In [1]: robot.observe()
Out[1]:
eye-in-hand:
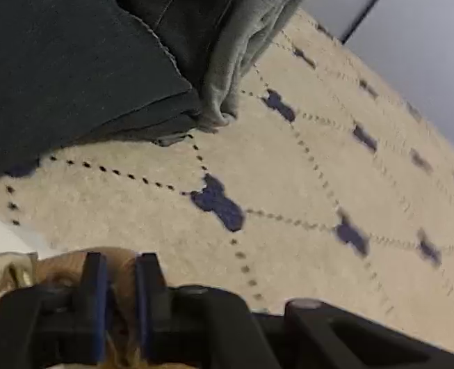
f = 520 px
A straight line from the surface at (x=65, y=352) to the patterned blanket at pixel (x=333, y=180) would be 61.2 centimetres long.
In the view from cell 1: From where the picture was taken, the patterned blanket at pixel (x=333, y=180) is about 67.9 centimetres away.
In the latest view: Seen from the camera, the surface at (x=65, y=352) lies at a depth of 9.3 centimetres.
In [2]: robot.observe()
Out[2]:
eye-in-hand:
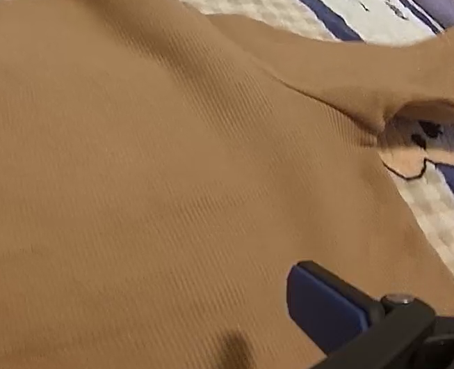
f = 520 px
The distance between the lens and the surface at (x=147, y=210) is 20.4 centimetres.
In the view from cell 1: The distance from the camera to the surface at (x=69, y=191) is 37.6 centimetres.
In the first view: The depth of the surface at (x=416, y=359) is 7.9 centimetres.
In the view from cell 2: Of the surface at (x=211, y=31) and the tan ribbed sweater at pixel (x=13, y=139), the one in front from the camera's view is the tan ribbed sweater at pixel (x=13, y=139).
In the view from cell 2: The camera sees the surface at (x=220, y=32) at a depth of 29.9 centimetres.
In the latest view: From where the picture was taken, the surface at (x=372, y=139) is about 29.2 centimetres away.
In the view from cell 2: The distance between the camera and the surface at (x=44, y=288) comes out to 16.3 centimetres.
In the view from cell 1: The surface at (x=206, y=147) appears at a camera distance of 54.7 centimetres.
